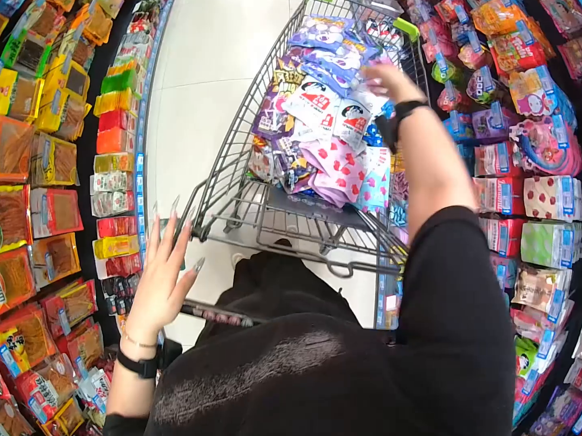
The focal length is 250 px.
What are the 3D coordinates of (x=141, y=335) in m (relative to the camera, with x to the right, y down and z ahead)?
(-0.209, 0.159, 0.269)

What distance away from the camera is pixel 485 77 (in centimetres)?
58.1

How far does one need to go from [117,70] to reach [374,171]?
1426mm

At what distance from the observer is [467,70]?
792 millimetres

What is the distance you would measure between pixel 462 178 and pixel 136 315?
461mm

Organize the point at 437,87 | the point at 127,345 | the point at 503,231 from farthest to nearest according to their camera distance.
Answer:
the point at 437,87 > the point at 503,231 > the point at 127,345

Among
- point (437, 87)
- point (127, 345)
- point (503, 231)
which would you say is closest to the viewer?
point (127, 345)

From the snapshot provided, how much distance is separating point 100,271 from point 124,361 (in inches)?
37.32

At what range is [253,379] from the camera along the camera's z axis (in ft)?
0.64

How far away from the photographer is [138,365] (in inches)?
10.04

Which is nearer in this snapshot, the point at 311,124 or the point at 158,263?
the point at 158,263

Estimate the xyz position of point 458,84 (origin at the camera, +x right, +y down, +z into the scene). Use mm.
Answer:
(762, -634, 831)

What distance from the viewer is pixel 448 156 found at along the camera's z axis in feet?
0.86

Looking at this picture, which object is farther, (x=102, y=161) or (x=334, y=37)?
(x=102, y=161)

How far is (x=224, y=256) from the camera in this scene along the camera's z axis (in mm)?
1256

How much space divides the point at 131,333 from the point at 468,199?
467mm

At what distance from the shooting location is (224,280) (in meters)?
1.29

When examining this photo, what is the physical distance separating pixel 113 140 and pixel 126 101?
0.22 m

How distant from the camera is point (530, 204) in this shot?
519mm

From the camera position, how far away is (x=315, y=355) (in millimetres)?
210

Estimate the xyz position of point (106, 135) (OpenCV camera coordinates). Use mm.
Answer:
(-907, -418, 915)

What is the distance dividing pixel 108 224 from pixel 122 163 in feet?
1.06
